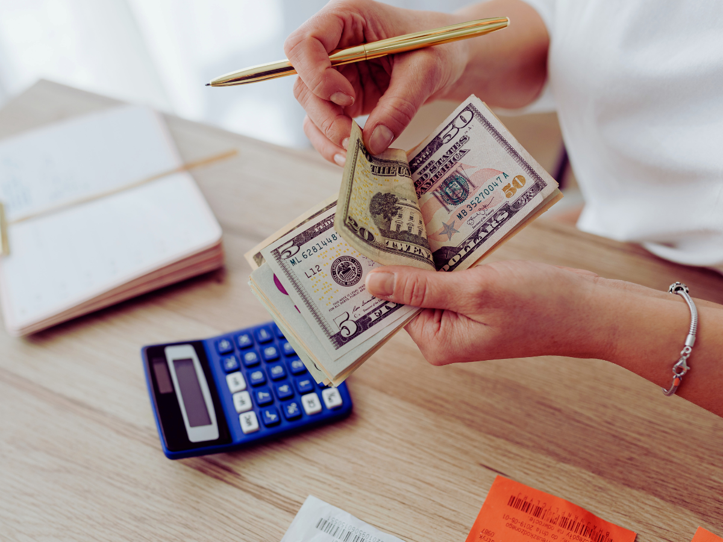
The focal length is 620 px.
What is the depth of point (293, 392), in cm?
33.9
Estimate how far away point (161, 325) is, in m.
0.381
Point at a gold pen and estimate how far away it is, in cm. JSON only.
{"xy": [369, 51], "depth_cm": 33.8}
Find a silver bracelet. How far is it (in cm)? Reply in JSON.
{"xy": [689, 339], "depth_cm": 30.1}
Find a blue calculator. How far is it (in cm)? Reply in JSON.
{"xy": [235, 392], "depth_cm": 34.0}
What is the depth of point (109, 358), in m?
0.365
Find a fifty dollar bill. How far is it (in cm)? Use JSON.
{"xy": [441, 194], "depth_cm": 33.8}
